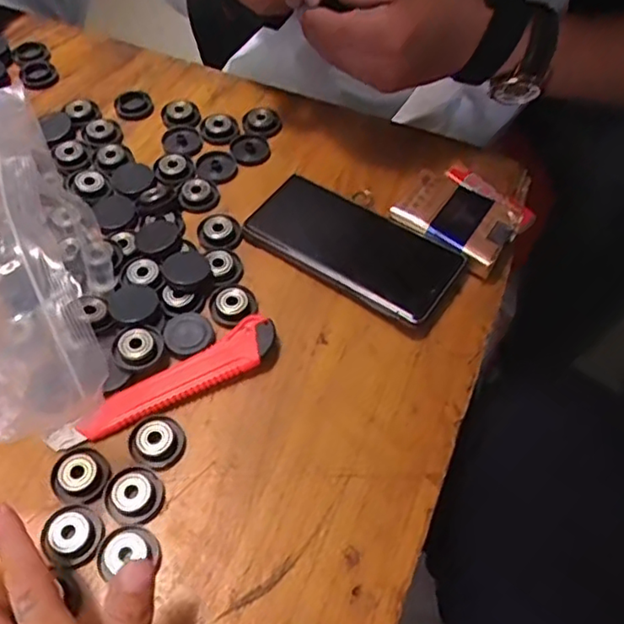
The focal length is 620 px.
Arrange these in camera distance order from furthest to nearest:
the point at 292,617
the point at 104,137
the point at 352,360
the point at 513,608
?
the point at 104,137 > the point at 513,608 > the point at 352,360 > the point at 292,617

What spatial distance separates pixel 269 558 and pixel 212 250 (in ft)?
0.748

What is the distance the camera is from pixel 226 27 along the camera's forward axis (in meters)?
0.811

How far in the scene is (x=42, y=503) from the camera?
364 mm

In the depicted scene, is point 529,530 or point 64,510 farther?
point 529,530

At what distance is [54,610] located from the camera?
279 millimetres

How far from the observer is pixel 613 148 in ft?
2.106

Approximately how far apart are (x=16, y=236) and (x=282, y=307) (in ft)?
0.622

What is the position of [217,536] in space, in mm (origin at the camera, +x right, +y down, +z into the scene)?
(-54, 129, 355)

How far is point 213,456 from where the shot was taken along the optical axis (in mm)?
382

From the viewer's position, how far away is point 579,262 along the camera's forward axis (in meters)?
1.003

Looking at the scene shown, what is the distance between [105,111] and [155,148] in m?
0.069

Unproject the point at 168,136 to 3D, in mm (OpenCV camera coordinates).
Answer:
(-126, -154, 543)

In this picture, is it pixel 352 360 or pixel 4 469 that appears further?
pixel 352 360

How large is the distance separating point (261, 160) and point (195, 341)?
0.203 meters

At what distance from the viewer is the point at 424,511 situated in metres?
0.368

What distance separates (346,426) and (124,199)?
0.856ft

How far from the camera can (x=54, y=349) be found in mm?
305

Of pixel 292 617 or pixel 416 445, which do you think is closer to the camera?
pixel 292 617

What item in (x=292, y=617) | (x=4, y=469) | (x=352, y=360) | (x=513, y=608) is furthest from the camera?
(x=513, y=608)

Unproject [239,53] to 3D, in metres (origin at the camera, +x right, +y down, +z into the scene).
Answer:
(-0.084, -0.299, 0.721)

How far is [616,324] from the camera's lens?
111.6cm

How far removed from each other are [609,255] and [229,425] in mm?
755
